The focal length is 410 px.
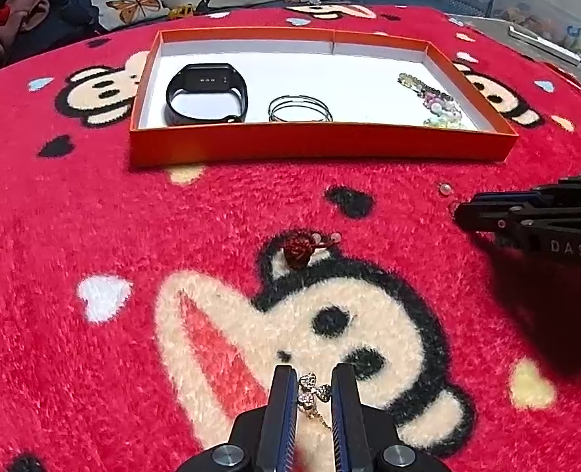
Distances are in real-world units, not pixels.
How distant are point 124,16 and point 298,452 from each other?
1666 mm

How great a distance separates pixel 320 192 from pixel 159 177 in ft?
0.349

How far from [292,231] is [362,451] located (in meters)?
0.164

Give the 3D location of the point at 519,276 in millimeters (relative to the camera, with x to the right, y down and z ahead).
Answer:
(143, 23, 223)

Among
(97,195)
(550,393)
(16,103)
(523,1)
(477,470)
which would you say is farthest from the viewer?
(523,1)

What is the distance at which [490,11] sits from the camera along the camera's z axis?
1.667 metres

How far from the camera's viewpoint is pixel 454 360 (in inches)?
7.18

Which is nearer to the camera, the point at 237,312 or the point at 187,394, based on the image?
the point at 187,394

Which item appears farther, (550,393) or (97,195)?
(97,195)

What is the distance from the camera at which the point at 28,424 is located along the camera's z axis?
0.470 feet

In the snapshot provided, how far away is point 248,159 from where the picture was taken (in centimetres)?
27.6

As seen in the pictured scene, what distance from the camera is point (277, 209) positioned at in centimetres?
24.4

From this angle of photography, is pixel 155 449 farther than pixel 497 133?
No

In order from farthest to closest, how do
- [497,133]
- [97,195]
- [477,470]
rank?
[497,133] → [97,195] → [477,470]

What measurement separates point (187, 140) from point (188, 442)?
18.1 cm

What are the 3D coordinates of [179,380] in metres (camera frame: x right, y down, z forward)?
(-0.050, 0.063, 0.167)

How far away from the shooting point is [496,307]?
20.5cm

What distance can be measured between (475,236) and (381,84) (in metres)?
0.202

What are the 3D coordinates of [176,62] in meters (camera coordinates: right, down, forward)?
(-0.115, -0.175, 0.369)

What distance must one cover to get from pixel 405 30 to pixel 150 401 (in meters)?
0.553

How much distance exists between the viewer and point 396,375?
0.577 ft

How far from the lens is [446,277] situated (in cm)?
21.7

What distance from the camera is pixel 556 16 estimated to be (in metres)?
1.450
